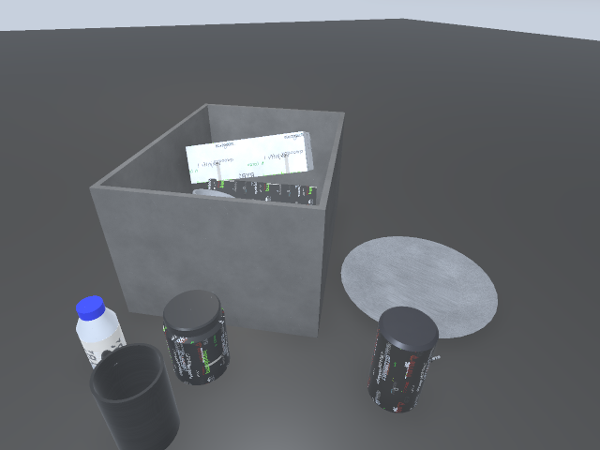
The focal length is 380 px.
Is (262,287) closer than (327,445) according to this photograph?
No

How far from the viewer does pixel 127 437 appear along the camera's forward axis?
0.385 m

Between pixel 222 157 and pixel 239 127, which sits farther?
pixel 239 127

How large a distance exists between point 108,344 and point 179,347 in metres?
0.108

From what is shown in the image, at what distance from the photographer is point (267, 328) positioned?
56.3 cm

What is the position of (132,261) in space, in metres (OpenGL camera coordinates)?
(-0.237, -0.051, -0.532)

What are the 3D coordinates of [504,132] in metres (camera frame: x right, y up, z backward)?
(0.738, 0.333, -1.352)

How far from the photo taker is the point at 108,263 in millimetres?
693

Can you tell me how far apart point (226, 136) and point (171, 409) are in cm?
57.8

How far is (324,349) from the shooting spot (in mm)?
540

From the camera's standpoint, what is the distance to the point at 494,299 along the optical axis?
608 millimetres

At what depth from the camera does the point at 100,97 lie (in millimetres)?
1667

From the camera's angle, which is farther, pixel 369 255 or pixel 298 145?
pixel 369 255

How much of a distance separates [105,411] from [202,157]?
0.450 m

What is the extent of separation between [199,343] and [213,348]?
0.024 meters

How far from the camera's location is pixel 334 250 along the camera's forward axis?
738 millimetres

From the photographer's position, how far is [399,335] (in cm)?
40.8
